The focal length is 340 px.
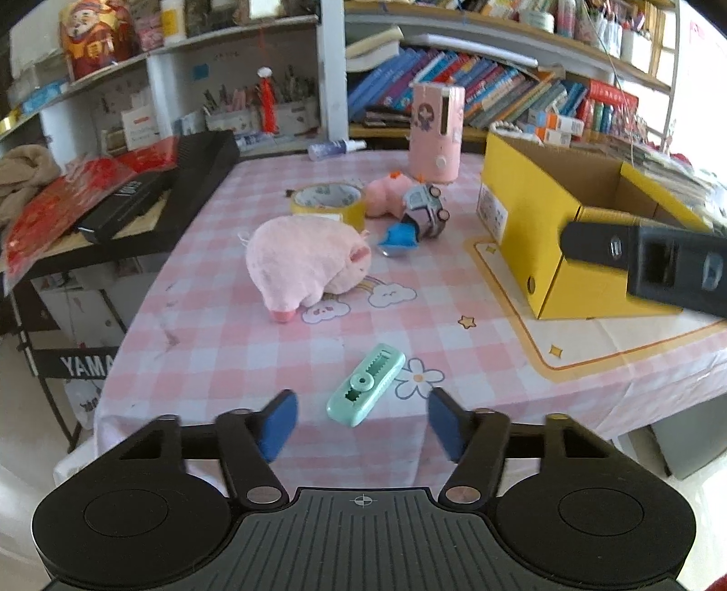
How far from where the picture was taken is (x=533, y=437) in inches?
3.24

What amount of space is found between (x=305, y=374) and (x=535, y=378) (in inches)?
7.11

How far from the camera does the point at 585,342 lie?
268mm

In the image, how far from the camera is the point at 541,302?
0.279 metres

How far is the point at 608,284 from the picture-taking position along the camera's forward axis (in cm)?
25.7

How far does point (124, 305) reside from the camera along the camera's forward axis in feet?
3.097

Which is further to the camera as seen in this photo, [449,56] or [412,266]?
[449,56]

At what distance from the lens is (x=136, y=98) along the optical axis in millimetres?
589

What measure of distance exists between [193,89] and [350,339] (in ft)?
3.031

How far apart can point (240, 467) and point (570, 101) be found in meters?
1.006

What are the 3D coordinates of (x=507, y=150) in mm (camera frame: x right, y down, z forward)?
(158, -182, 322)

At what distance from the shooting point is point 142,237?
422 mm

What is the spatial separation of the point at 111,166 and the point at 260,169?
1.123 feet

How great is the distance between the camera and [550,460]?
2.63 inches

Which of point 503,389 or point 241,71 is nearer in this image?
point 503,389

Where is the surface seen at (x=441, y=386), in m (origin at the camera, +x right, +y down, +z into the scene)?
(0.056, 0.052, 0.242)

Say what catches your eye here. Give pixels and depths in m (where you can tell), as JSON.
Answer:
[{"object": "pink plush pig", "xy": [308, 266], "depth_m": 0.269}, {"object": "pink cylinder", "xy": [435, 132], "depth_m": 0.458}, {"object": "mint green cutter", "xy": [366, 384], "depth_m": 0.223}, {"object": "black keyboard", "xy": [121, 206], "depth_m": 0.402}, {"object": "small pink toy", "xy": [386, 193], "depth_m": 0.402}, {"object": "yellow tape roll", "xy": [330, 202]}]

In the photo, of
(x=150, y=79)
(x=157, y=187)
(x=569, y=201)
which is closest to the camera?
(x=569, y=201)
